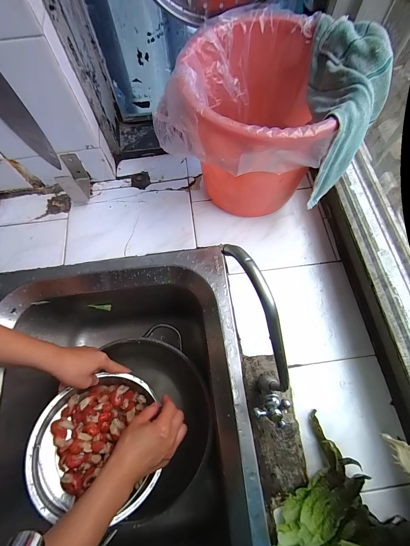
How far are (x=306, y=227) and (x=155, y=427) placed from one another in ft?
1.318

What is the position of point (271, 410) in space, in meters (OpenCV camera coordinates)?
(0.078, 0.161, 0.298)

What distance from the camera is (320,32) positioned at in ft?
1.038

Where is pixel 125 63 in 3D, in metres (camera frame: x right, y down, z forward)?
(-0.134, -0.354, 0.430)

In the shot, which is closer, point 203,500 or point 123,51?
point 123,51

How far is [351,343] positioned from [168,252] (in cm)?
31.5

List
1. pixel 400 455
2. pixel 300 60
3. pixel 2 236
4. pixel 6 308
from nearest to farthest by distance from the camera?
pixel 400 455, pixel 300 60, pixel 6 308, pixel 2 236

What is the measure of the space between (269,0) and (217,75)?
0.118 meters

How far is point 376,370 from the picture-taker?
359 millimetres

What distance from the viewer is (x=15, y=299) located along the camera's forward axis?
410mm

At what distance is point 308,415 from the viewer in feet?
1.111

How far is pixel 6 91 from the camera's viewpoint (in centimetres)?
32.3

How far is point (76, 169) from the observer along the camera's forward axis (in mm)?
454

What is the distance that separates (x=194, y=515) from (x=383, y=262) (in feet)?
1.725

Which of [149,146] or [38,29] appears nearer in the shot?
[38,29]

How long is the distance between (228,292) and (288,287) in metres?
0.097

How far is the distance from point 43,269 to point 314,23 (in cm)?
52.7

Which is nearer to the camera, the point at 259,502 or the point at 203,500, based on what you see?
the point at 259,502

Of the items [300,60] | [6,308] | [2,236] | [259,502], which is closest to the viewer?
[259,502]

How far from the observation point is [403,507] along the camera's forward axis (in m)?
0.299

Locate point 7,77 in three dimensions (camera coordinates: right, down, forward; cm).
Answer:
(-24.3, -24.1, 31.3)

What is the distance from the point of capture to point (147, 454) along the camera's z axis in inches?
14.06

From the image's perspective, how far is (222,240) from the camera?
1.430 ft
